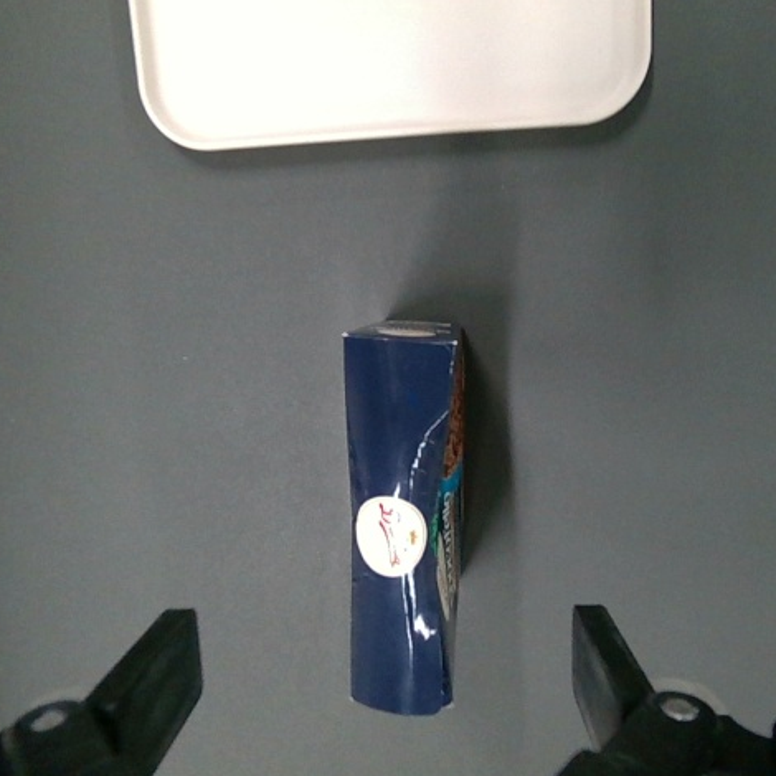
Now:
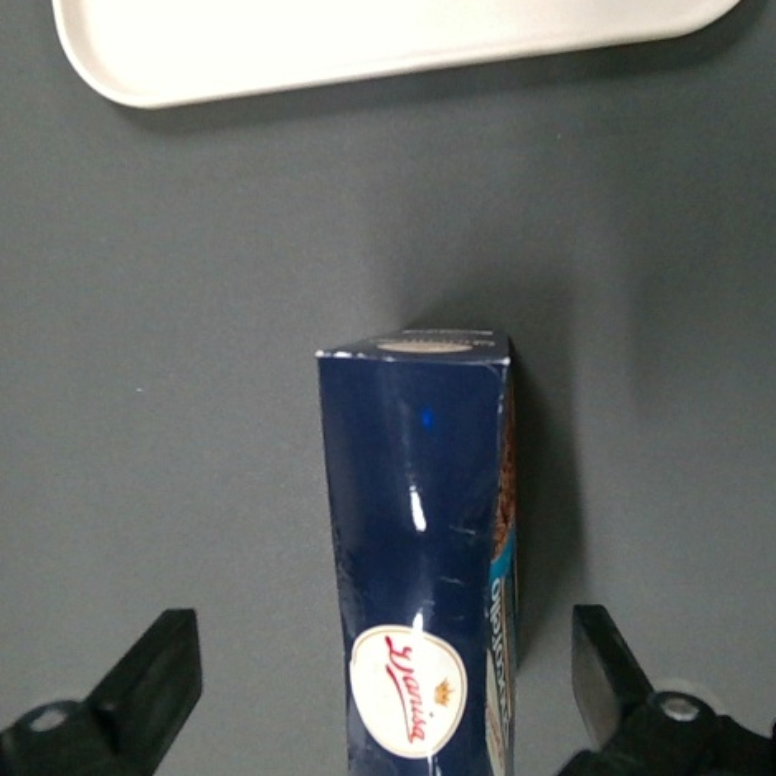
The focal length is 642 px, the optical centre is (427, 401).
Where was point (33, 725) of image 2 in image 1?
on the gripper
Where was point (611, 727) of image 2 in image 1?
on the gripper
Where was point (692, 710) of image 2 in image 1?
on the gripper
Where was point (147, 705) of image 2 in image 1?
on the gripper
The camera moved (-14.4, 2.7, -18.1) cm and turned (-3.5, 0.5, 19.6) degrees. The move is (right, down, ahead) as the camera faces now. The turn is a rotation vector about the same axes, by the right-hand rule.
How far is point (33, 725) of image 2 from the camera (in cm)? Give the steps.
In image 1: it moves with the camera, so can't triangulate
Estimated depth ~ 10.2 cm
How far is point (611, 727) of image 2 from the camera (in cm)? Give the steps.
In image 1: it moves with the camera, so can't triangulate
Estimated depth ~ 11.2 cm
